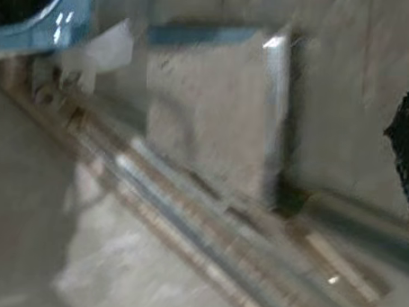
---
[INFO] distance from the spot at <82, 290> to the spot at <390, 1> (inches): 15.9
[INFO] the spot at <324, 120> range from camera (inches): 22.9
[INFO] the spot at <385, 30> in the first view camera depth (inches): 23.4
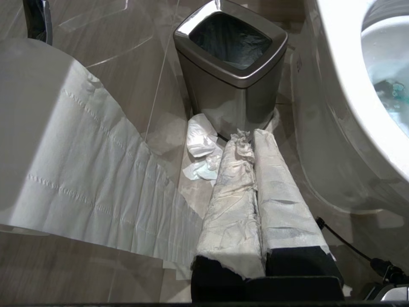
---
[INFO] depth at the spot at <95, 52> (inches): 13.5
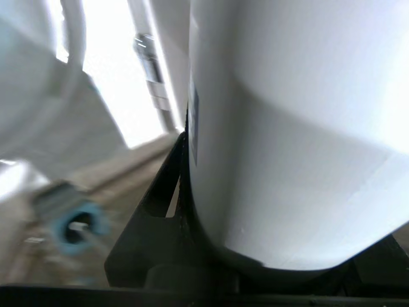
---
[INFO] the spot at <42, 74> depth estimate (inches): 14.0
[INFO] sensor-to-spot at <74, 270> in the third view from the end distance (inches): 20.2
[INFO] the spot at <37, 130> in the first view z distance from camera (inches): 18.6
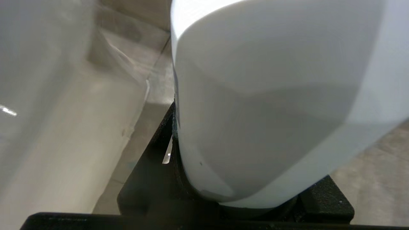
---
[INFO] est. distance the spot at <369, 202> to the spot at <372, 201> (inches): 0.3
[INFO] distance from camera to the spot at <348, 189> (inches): 18.2
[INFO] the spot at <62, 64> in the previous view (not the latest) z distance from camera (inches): 13.6
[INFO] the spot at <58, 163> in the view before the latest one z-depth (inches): 15.1
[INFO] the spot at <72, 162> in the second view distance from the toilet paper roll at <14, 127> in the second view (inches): 1.3
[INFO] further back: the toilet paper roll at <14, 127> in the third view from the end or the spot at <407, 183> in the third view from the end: spot at <407, 183> in the third view from the end
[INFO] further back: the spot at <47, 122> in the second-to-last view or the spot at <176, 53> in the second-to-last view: spot at <47, 122> in the second-to-last view
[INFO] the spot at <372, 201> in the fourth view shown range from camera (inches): 17.9
